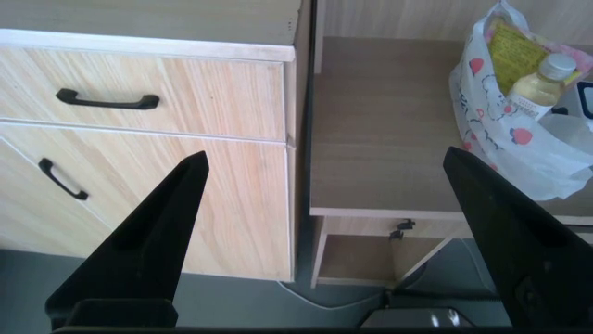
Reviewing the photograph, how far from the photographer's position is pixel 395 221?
1.783 ft

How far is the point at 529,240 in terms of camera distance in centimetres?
8.3

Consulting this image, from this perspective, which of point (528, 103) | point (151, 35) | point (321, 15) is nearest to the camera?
point (151, 35)

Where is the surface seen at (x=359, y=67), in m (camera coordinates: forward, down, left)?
(0.692, -0.240, -0.141)

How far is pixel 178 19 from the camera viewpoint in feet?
1.065

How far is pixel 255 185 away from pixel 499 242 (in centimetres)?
45.0

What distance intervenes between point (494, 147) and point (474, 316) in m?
0.824

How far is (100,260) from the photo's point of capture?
3.06 inches

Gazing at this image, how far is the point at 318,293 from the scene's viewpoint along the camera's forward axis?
1.092 meters

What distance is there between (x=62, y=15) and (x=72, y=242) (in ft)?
2.737

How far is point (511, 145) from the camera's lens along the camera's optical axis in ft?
1.537

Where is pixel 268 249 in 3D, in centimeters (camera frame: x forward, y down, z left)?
(78.5, 19.2, 7.5)

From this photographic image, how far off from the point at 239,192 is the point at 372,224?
0.248 metres

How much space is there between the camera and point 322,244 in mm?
719

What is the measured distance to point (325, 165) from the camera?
1.768 ft

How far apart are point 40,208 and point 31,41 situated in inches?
21.63

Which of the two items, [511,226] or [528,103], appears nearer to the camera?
[511,226]

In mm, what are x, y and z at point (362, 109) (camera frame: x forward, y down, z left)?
(617, -128, -131)

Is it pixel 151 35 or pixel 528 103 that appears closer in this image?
pixel 151 35

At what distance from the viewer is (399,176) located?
0.529 metres

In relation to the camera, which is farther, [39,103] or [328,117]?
[328,117]

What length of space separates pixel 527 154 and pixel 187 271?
3.224ft

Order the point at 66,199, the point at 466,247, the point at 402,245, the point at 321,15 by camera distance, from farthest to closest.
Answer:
the point at 466,247
the point at 402,245
the point at 66,199
the point at 321,15
